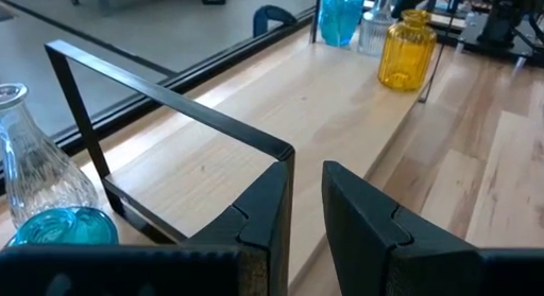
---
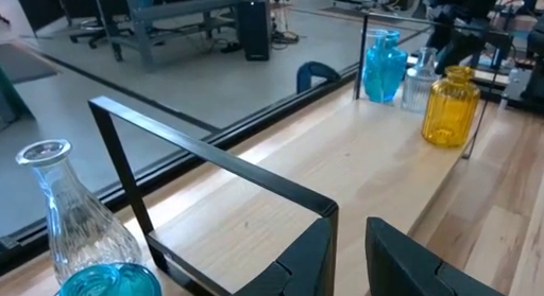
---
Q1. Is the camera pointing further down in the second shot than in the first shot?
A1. no

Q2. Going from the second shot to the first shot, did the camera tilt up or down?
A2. down

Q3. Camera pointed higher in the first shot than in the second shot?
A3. no

